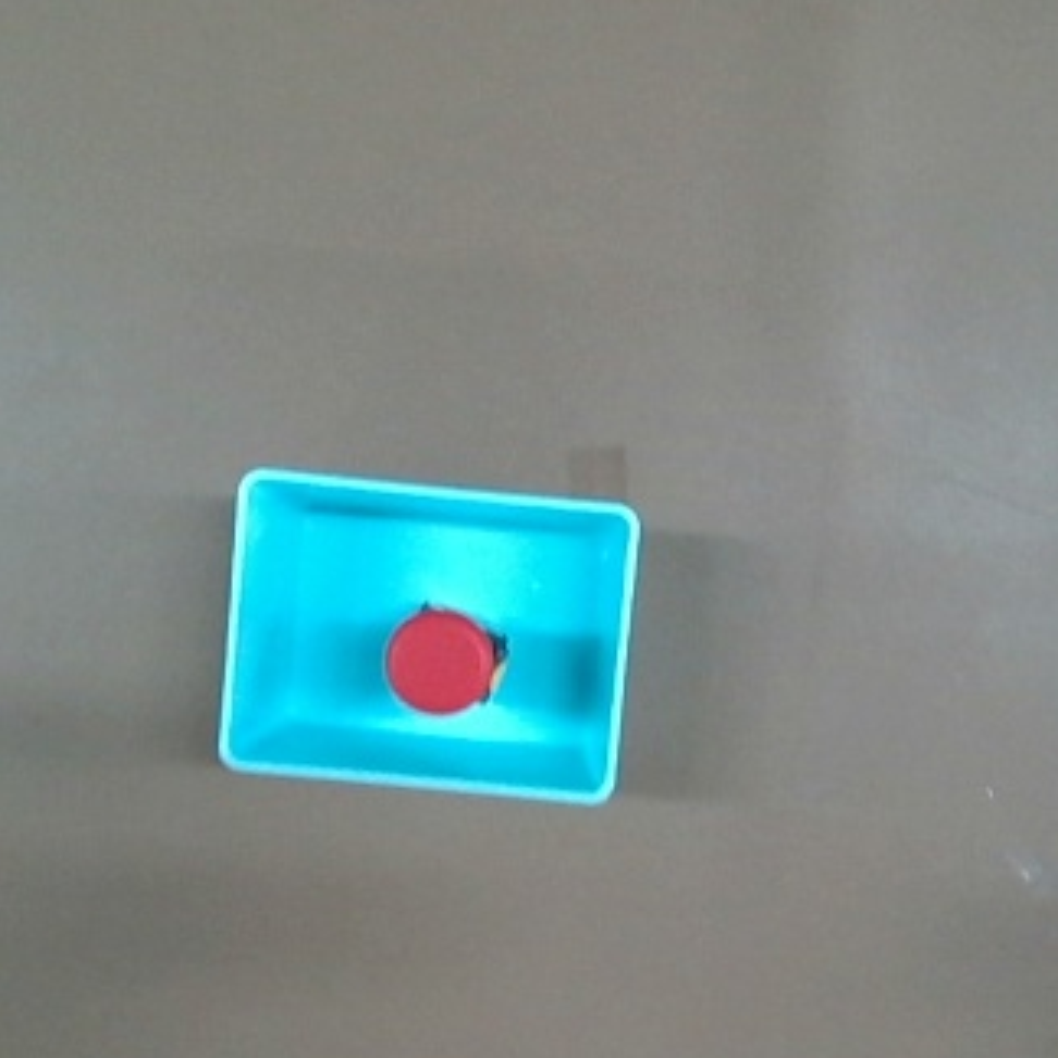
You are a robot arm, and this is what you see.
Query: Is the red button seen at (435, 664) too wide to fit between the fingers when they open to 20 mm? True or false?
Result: true
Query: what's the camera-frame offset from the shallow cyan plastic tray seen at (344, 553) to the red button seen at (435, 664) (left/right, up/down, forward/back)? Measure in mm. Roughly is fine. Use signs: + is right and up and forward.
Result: (46, -46, -68)
